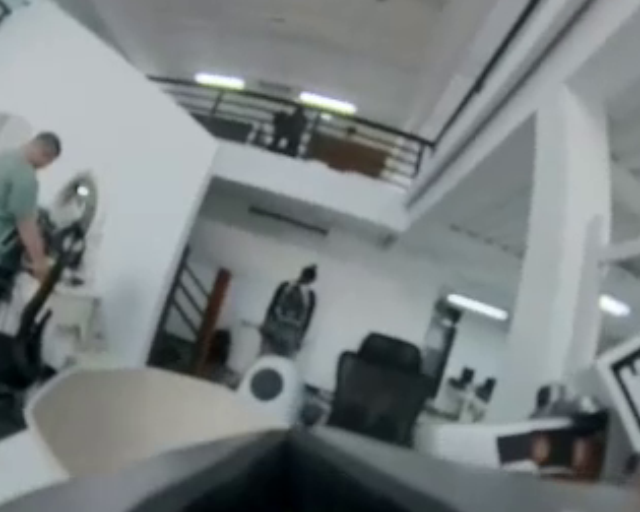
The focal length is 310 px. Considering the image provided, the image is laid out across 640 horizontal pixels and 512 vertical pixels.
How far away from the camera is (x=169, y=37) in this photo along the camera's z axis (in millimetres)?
5625

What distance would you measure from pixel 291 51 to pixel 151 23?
9.879 ft

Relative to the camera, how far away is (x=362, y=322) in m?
4.530

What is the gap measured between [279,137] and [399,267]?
2.613 metres

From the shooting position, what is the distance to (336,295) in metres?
4.566

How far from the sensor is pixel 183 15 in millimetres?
5017

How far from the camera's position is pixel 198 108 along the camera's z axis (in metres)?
4.166

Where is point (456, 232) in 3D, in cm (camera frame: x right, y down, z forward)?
(164.6, -29.2, 360.7)

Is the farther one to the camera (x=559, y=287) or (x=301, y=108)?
(x=301, y=108)

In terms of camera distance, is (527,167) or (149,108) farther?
(149,108)

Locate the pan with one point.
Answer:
[139,415]

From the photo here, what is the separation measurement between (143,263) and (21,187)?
2.891 ft

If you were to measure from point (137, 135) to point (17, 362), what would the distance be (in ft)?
5.761

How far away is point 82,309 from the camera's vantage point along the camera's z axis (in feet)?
5.172

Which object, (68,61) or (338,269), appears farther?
(338,269)

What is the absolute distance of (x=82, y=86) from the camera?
2054 millimetres

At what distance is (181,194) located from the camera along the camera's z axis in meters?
1.946

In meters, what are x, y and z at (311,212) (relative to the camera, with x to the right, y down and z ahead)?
(-0.099, -0.559, 3.891)
